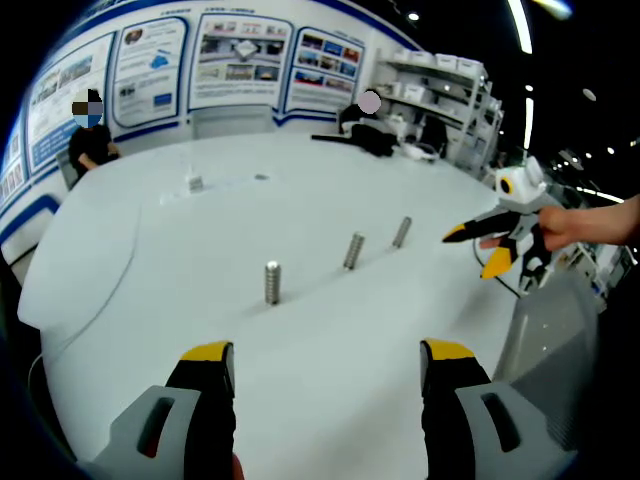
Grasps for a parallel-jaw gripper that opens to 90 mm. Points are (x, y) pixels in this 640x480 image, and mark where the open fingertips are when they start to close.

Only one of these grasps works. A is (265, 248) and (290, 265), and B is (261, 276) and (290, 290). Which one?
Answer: B

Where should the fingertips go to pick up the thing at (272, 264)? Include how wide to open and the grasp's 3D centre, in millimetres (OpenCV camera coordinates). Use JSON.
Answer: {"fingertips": [[252, 297], [291, 275]], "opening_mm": 51, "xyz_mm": [-53, 43, 213]}

